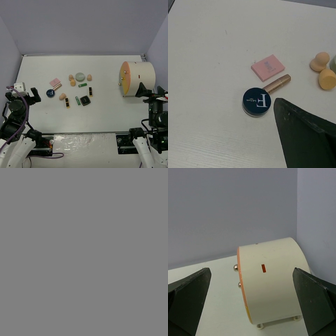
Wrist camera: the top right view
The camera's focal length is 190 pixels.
Can you tell me the distance from the gripper's fingers to the rose tube at (x=277, y=83)?
A: 32.2 centimetres B: 45.6 centimetres
A
How far is the pink palette at (x=268, y=67) displaced sideways from the gripper fingers?
A: left by 11.3 centimetres B: right by 11.3 centimetres
B
Tell me whether the blue compact at (x=257, y=100) sits left of the fingers.
A: No B: Yes
A
